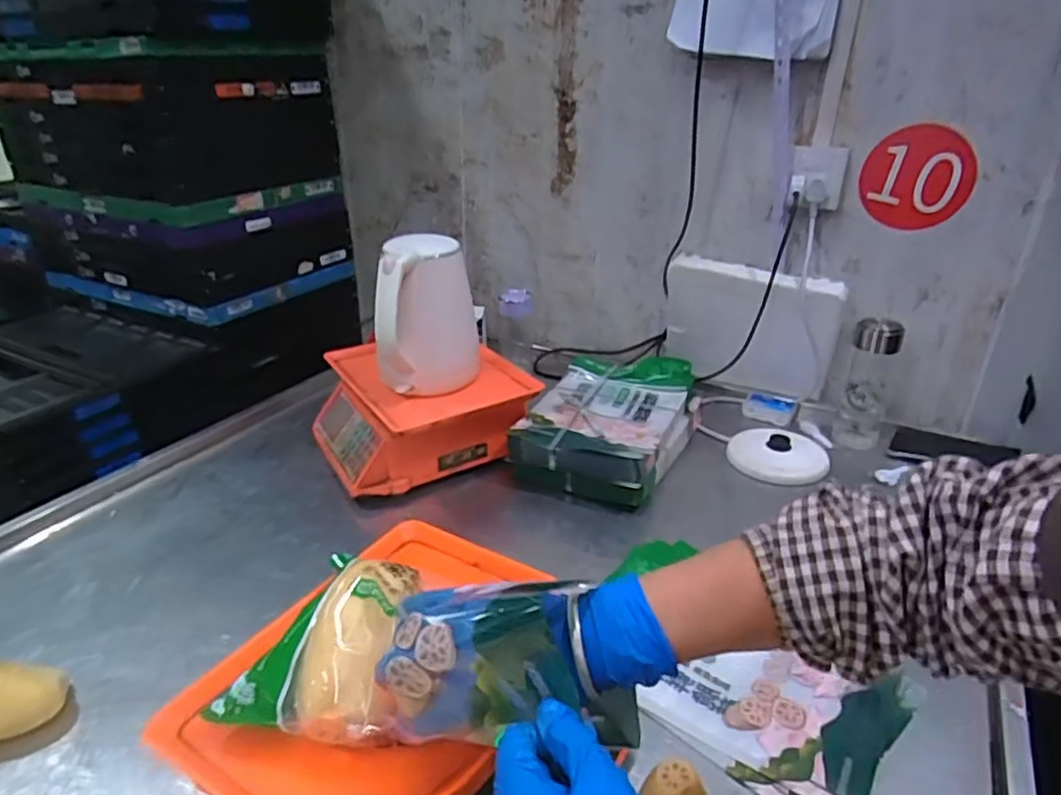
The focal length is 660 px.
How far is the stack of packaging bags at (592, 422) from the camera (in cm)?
100.5
